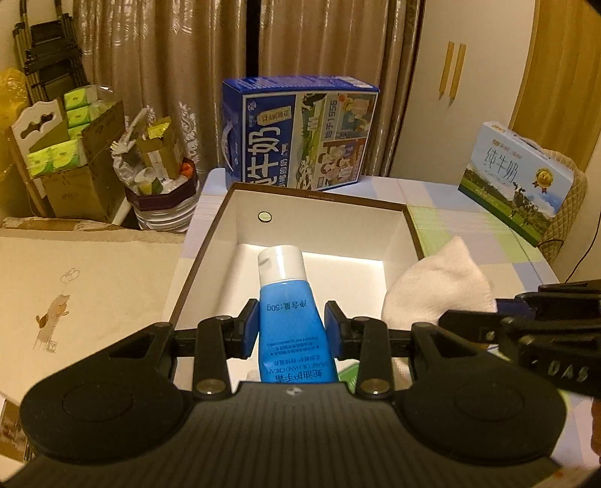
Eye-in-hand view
Of the surface at (213, 39) and the blue hand cream tube seen at (291, 319), the one sitting further away is the surface at (213, 39).
Of the blue milk carton seen at (301, 131) and the surface at (434, 50), the one sitting further away is the surface at (434, 50).
Of the open white box seen at (323, 218) and the surface at (450, 305), the one sitting further away is the open white box seen at (323, 218).
Of the surface at (482, 88) and the surface at (67, 349), the one sitting further away is the surface at (482, 88).
Of the surface at (111, 358) and the surface at (242, 288), the one sitting further away is the surface at (242, 288).
The segment joining the blue hand cream tube seen at (291, 319) and the blue milk carton seen at (301, 131) has a length of 39.1 centimetres.
A straight line from the open white box seen at (323, 218) to the surface at (482, 88) would be 76.1 centimetres long.
